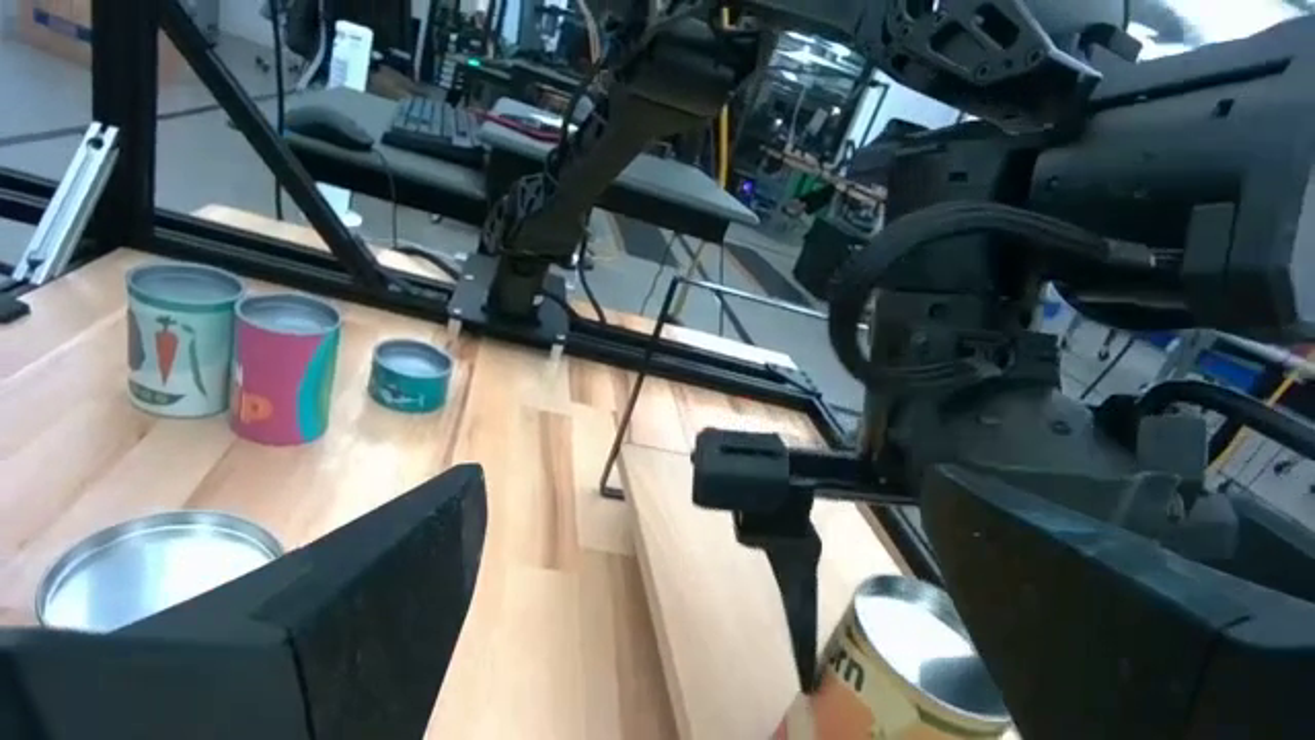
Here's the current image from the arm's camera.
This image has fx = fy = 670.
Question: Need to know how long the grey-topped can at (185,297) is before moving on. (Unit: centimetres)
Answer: That's around 10.1 centimetres.

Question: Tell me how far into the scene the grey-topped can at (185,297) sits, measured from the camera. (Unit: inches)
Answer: I'd say 16.3 inches.

